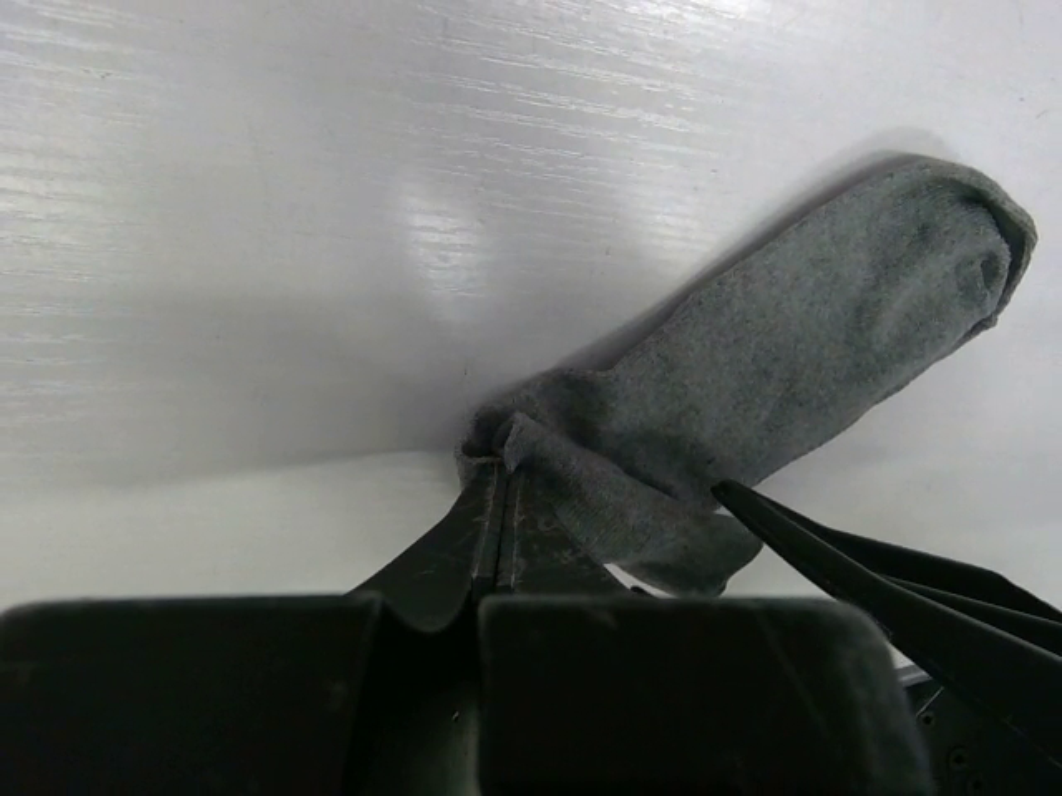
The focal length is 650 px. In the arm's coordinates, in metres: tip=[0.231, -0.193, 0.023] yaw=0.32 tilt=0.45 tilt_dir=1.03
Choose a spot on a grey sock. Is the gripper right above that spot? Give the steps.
Grey sock: pixel (905, 266)
Where the gripper would land: (496, 451)
Error right in the image ≈ 0.112 m
Error up in the image ≈ 0.032 m
Image right, in the arm's axes = (cos(yaw), sin(yaw)) = (cos(0.32), sin(0.32)) = (0.949, 0.315)
Image up, in the arm's axes = (-sin(yaw), cos(yaw)) = (-0.315, 0.949)
Move = error right · image right + error up · image up = 0.112 · (0.949, 0.315) + 0.032 · (-0.315, 0.949) = (0.096, 0.066) m
Goal = tip + move = (0.231, -0.193) + (0.096, 0.066) = (0.327, -0.127) m
Distance to move = √(0.096² + 0.066²) = 0.116 m
Lined up (within 0.02 m)? 0.116 ≥ 0.02, so no
